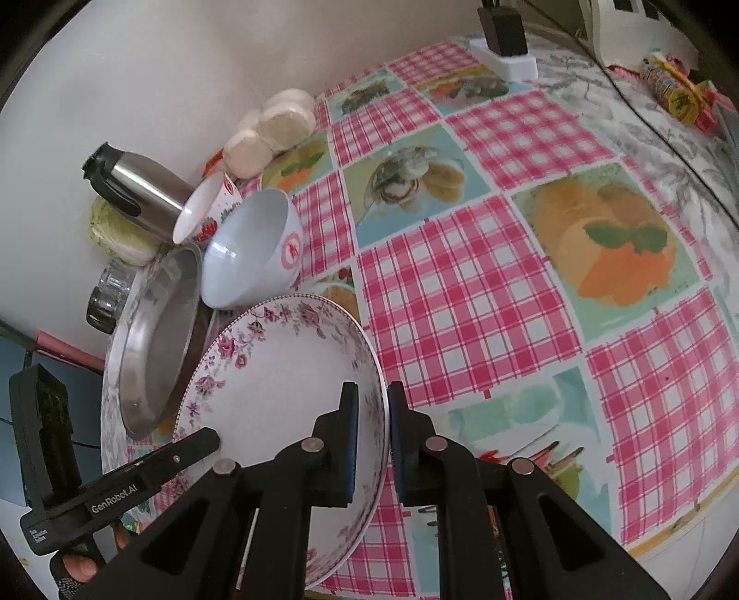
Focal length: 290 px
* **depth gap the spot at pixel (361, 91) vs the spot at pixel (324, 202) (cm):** 7
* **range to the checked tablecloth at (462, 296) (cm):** 17
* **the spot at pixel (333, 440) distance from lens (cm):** 8
